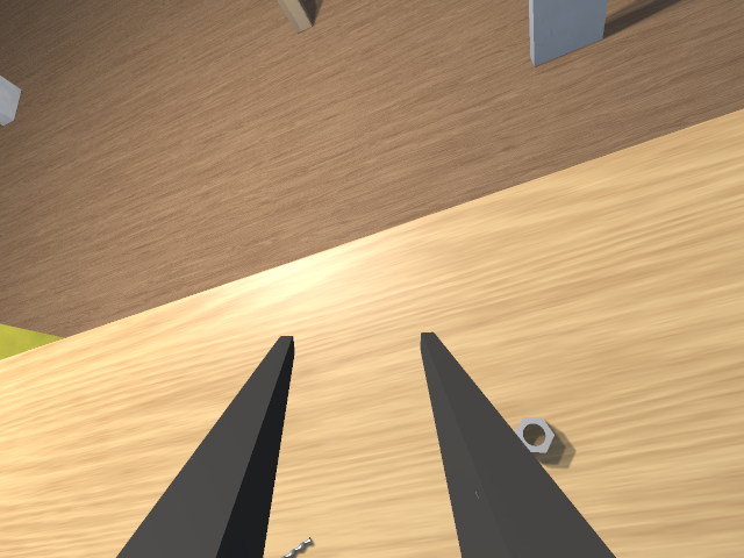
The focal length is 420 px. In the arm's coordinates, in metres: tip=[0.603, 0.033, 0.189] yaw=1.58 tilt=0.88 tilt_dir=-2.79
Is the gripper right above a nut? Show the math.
Nut: at (541, 423)
Going straight down, the gripper lands at: (459, 396)
Offset right in the picture ≈ 0.048 m
Offset up in the picture ≈ -0.019 m
Picture right, in the arm's axes = (cos(yaw), sin(yaw)) = (cos(1.58), sin(1.58)) = (-0.009, 1.000)
Picture up, in the arm's axes = (-sin(yaw), cos(yaw)) = (-1.000, -0.009)
Move = offset right * picture right + offset up * picture up = 0.048 * (-0.009, 1.000) + (-0.019) * (-1.000, -0.009) = (0.019, 0.048) m
New position = tip + move = (0.603, 0.033) + (0.019, 0.048) = (0.622, 0.081) m
Distance to move = sqrt(0.019^2 + 0.048^2) = 0.052 m
Lined up (within 0.02 m)? 0.052 >= 0.02, so no
